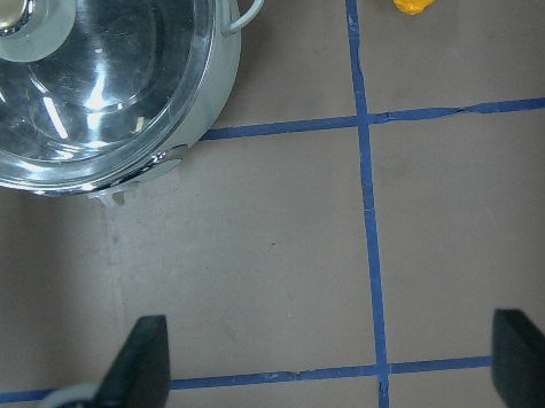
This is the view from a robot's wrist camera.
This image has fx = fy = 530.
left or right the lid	Left.
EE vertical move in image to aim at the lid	Up.
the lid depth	33.3 centimeters.
